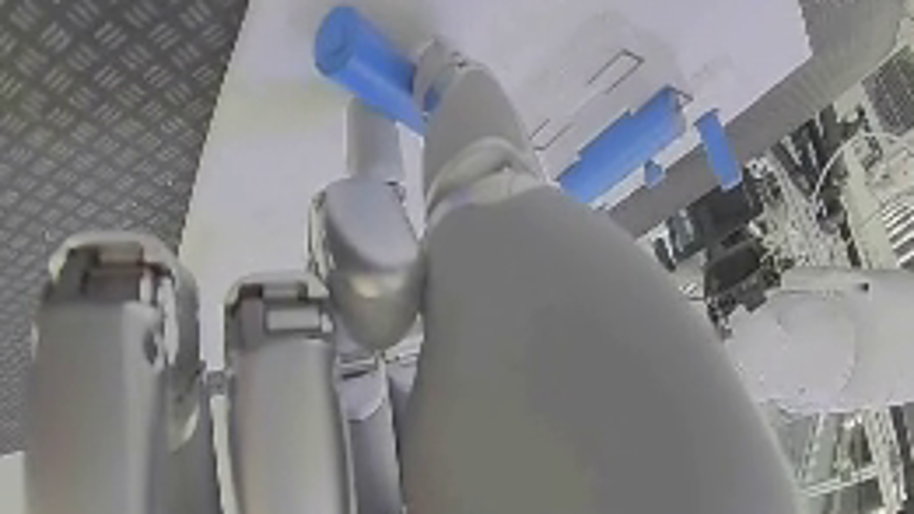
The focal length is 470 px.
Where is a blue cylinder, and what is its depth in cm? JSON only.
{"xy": [355, 54], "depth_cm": 10.2}
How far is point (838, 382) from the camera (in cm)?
34.2
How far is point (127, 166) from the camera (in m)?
0.113
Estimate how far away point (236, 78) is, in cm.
10.7
